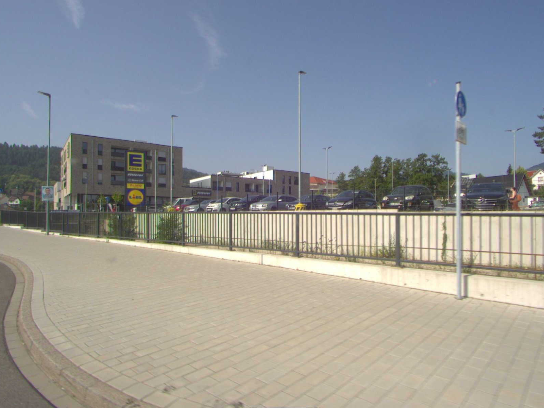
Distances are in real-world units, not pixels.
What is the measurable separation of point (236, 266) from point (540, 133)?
237 ft

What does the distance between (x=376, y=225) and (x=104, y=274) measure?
39.9 ft

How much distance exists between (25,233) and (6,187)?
43.3ft

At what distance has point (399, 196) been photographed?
15.2 metres

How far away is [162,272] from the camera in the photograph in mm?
7613

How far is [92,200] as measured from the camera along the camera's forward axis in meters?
80.6

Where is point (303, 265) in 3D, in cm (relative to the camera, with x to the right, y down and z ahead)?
(71, 133, 750)

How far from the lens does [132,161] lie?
4236 cm

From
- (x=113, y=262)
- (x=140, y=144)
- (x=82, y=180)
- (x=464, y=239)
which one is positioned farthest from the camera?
(x=140, y=144)

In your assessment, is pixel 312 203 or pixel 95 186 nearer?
pixel 312 203

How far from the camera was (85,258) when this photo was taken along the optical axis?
379 inches

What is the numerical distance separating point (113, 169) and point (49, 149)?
2376 inches

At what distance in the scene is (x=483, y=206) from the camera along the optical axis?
539 inches

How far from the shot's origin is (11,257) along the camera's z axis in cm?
1001

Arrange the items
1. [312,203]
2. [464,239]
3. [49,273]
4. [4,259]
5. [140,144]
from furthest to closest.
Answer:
[140,144], [312,203], [464,239], [4,259], [49,273]

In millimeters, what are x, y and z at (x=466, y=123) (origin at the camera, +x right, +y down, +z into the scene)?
(2988, -1179, 5078)

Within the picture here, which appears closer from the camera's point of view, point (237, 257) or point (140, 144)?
point (237, 257)

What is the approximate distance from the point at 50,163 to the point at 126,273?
16402mm

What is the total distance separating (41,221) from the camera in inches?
880

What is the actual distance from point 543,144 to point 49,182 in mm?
74332

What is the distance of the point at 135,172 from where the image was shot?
42.5 meters

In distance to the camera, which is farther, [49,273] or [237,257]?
[237,257]

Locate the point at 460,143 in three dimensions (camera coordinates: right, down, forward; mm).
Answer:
(2969, -911, 5189)
